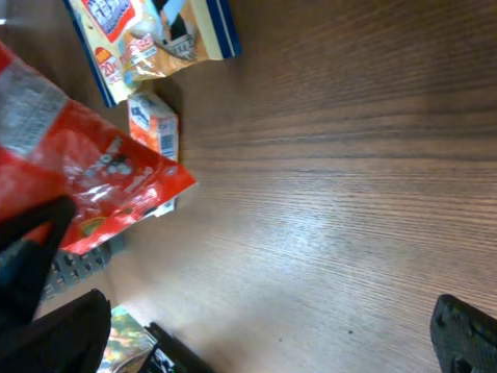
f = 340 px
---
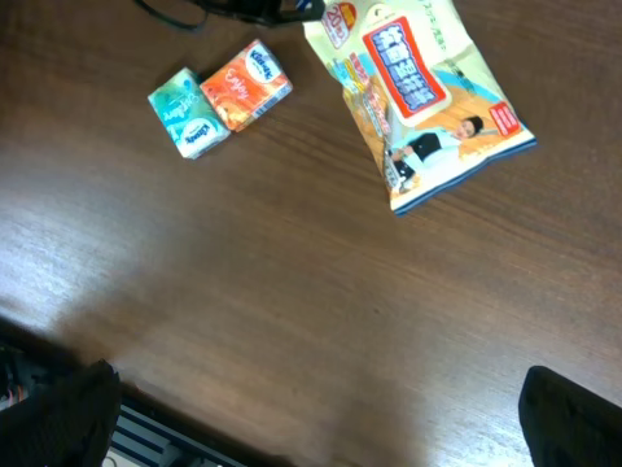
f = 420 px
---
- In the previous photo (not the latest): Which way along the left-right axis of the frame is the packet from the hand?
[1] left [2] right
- [1]
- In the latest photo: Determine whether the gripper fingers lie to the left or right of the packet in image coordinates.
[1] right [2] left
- [2]
